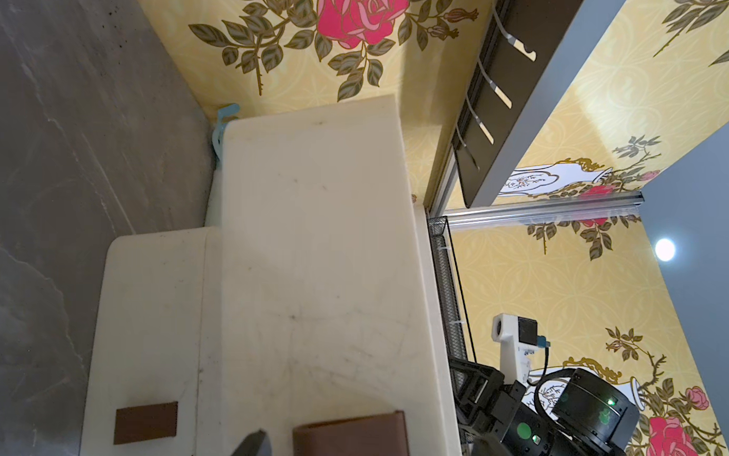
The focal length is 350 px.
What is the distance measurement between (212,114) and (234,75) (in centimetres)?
7.2

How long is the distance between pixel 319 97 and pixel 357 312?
0.470 metres

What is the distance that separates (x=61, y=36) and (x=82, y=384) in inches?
8.97

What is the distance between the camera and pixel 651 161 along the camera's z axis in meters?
0.793

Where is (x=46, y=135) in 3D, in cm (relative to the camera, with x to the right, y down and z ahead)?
(-20.6, -5.5, 23.4)

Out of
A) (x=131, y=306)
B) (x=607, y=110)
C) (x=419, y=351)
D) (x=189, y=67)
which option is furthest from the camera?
(x=607, y=110)

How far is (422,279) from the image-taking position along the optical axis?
4.88 inches

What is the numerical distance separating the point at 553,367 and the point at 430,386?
2.718 ft

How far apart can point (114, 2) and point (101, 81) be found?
0.269 feet

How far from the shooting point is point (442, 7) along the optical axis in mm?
440

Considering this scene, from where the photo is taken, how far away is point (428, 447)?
106 millimetres

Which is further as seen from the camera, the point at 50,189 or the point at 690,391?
the point at 690,391

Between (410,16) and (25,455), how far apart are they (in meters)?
0.504

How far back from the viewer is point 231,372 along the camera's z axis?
0.120 metres

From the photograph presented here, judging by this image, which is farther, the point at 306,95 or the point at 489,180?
the point at 306,95

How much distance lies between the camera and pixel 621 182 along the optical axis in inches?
34.06

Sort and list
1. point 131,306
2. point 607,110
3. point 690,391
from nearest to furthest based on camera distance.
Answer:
point 131,306 → point 607,110 → point 690,391

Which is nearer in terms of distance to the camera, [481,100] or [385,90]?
[481,100]

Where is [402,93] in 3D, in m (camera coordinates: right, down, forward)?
(0.057, -0.190, 0.552)

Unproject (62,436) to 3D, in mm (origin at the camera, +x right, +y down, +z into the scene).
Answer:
(-189, 122, 213)

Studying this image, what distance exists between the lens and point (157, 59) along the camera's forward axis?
1.265 feet

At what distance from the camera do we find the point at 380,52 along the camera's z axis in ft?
1.595

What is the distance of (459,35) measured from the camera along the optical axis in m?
0.476
